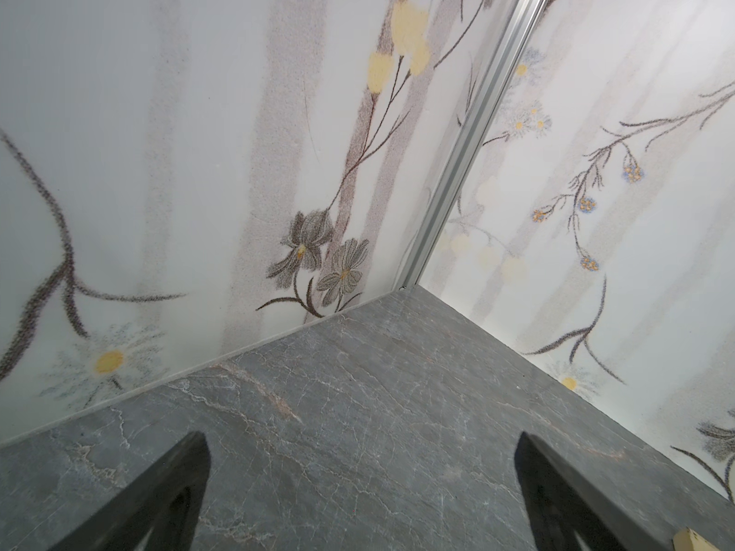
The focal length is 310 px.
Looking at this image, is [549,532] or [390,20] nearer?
[549,532]

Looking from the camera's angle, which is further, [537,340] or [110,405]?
[537,340]

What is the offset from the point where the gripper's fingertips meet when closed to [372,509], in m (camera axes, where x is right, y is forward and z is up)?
(0.005, 0.134, -0.112)

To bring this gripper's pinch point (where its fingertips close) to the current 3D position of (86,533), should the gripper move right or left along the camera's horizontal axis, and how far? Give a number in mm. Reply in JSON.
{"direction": "left", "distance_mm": 55}

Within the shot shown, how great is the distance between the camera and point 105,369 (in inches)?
9.86

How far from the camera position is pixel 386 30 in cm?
30.5

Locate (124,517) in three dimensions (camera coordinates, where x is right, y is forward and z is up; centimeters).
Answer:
(-5.3, 6.7, -4.9)

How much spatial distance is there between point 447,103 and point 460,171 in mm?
115

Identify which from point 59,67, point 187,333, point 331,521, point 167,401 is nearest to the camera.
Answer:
point 59,67

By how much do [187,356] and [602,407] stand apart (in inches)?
23.10

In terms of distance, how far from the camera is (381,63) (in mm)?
321

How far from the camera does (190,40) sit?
19.2 cm

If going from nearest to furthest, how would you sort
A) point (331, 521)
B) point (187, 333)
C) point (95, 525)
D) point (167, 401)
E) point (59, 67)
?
point (95, 525)
point (59, 67)
point (331, 521)
point (167, 401)
point (187, 333)

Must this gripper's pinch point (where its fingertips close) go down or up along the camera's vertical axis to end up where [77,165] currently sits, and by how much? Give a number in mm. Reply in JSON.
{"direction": "up", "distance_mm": 111}

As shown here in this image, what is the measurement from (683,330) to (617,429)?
0.508ft

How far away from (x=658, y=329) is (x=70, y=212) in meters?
0.655

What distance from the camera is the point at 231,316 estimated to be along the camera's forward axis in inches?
12.99

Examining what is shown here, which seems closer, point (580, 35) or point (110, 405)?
point (110, 405)

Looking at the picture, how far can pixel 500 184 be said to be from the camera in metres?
0.527

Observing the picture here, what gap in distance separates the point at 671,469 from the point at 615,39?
0.540m

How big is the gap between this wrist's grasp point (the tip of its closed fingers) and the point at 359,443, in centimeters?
19.6

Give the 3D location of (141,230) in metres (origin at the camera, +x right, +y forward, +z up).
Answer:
(-0.166, 0.224, 0.031)

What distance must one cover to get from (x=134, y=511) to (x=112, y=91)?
207 mm

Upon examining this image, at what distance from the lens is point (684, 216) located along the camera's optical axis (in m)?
0.411

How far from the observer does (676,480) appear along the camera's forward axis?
0.386 meters

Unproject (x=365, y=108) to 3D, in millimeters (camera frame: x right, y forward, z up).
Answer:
(-2, 335, 171)

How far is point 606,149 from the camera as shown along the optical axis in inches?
17.52
